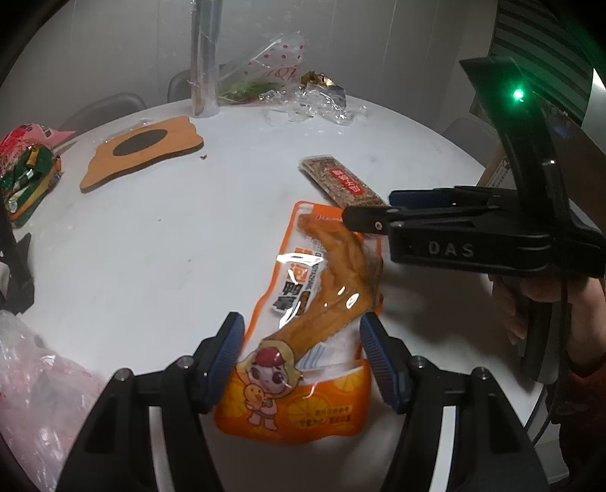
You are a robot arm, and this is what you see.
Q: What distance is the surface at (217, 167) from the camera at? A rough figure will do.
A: 22 cm.
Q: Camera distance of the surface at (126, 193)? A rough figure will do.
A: Roughly 18 cm from the viewpoint.
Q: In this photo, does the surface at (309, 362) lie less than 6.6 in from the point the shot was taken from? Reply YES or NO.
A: YES
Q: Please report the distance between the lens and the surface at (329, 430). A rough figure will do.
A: It's 9 cm away.
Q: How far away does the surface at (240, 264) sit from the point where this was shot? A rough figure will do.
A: It's roughly 15 cm from the lens.
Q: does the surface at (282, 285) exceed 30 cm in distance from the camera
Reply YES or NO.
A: NO
